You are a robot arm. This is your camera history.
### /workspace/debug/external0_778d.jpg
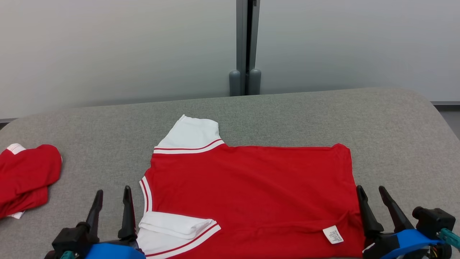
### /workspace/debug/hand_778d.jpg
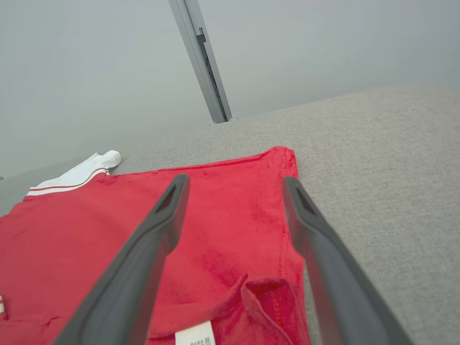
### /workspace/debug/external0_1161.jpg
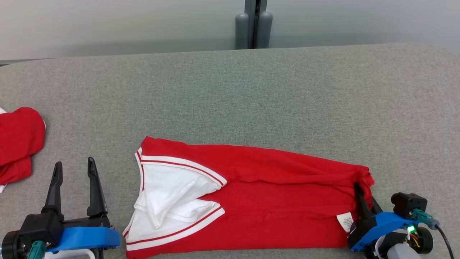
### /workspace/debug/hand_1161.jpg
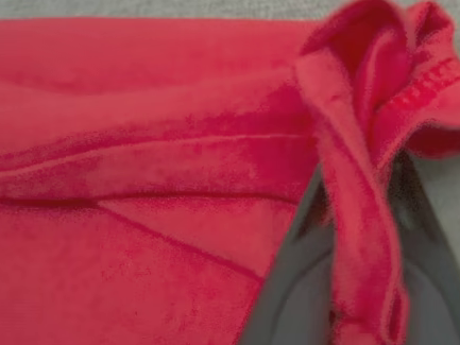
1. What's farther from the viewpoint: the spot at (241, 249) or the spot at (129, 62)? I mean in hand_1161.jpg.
the spot at (129, 62)
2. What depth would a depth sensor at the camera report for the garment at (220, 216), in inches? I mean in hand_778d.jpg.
~9 inches
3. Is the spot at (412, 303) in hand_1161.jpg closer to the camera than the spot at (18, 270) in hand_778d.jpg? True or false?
true
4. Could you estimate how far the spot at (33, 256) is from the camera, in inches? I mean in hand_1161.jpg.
~4 inches
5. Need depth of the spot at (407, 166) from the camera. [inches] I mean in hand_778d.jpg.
~9 inches
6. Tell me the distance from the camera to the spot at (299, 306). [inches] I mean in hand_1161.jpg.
~3 inches
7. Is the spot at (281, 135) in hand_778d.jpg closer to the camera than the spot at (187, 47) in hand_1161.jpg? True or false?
false
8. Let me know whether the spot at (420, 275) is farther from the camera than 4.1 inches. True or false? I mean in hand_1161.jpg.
false
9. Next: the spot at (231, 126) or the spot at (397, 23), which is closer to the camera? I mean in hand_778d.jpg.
the spot at (231, 126)
